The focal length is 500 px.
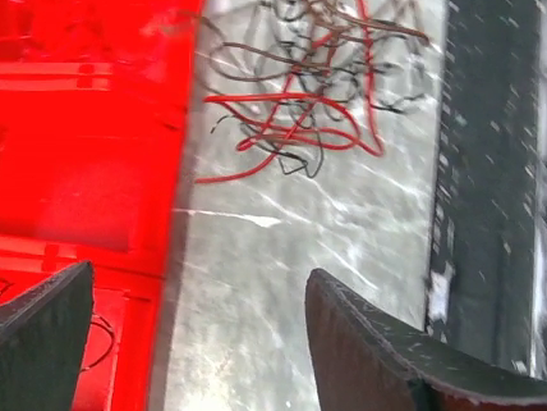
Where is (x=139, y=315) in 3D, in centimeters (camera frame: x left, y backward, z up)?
(8.8, -31.9, -7.2)

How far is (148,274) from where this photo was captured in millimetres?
324

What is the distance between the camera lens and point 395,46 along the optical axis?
0.391 m

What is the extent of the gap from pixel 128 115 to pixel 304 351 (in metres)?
0.206

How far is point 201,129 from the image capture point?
38.9 centimetres

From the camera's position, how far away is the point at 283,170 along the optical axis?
14.74 inches

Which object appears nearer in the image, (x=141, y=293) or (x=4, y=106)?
(x=141, y=293)

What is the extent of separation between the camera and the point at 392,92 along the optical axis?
382 millimetres

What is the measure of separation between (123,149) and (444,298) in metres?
0.258

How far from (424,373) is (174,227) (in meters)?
0.310

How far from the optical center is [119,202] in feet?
1.240

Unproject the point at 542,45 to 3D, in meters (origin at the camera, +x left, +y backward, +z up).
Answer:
(-0.189, -0.377, 0.113)

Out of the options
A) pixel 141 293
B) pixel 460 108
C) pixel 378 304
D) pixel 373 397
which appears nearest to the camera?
pixel 373 397

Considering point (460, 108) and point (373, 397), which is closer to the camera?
point (373, 397)

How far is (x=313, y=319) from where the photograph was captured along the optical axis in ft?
0.451

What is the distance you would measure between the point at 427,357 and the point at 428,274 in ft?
0.897

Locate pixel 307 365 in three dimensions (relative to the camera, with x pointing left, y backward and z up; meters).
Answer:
(-0.022, -0.339, -0.108)

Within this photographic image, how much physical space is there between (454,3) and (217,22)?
0.182 metres

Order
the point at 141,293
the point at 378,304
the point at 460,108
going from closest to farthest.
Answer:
the point at 141,293, the point at 378,304, the point at 460,108

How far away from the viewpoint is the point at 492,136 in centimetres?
36.6

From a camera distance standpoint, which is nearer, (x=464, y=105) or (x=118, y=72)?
(x=118, y=72)

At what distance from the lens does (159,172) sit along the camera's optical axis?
0.341 meters
